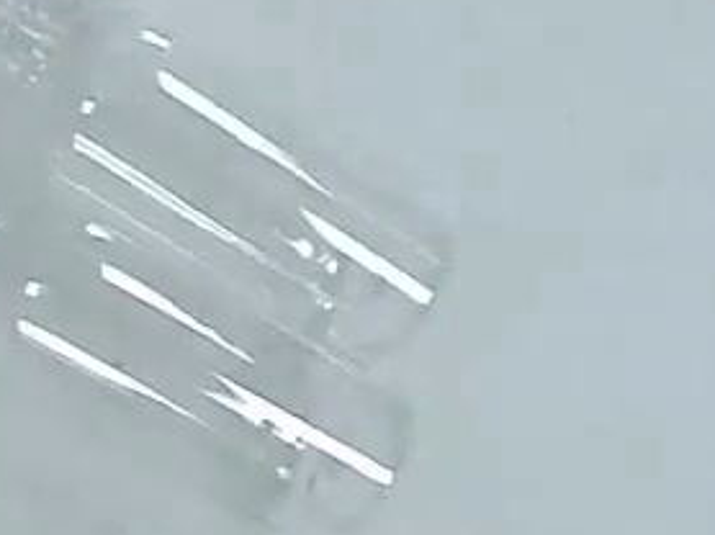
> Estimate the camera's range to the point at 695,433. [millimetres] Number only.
347
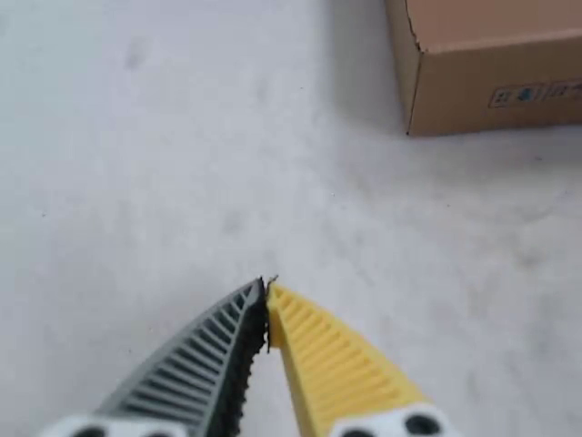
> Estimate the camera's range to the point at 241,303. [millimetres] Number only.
118
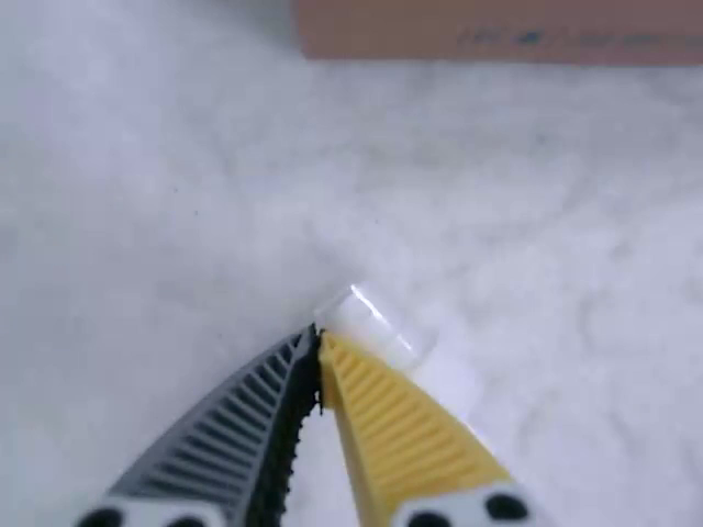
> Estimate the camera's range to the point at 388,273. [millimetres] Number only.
138
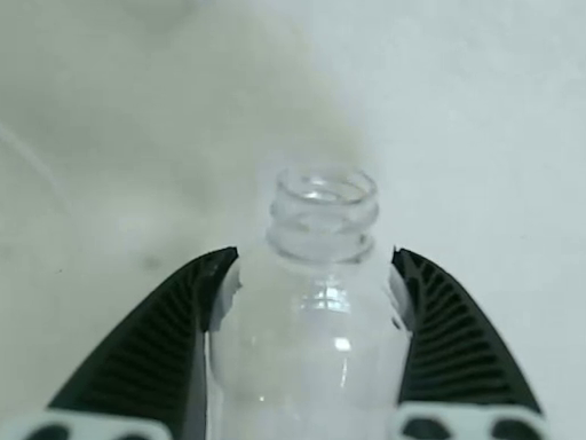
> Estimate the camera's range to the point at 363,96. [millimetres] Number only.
123
